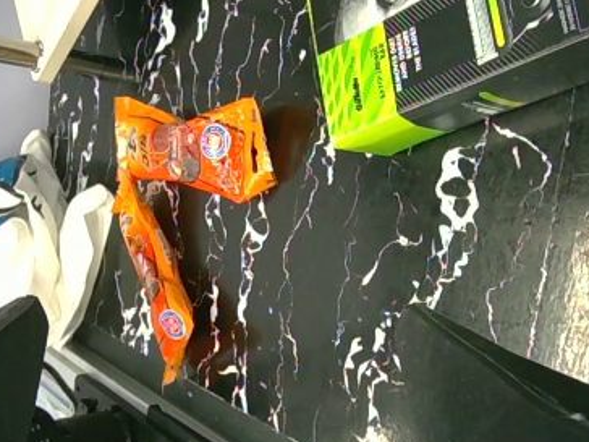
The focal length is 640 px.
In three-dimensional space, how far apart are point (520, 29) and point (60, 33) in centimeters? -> 42.5 cm.
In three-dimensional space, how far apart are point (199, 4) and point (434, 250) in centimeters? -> 29.1 cm.
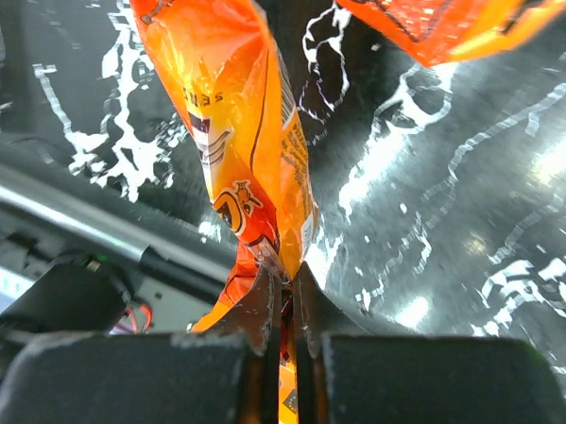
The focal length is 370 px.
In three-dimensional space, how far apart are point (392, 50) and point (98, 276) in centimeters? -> 23.8 cm.
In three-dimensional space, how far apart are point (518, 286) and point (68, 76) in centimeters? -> 28.8 cm.
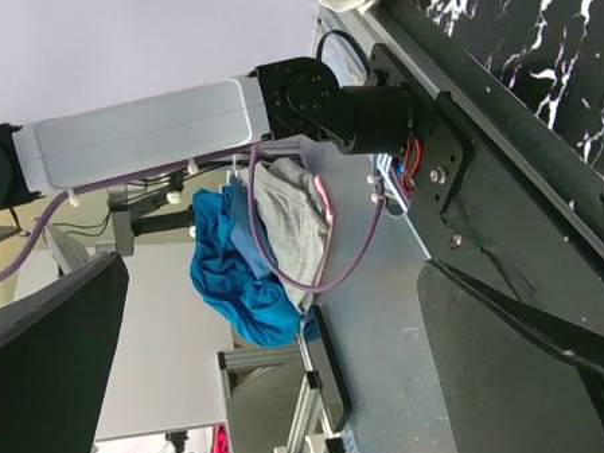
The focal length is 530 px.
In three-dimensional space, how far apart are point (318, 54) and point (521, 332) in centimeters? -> 65.9 cm.
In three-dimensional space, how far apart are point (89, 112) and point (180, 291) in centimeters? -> 233.0 cm.
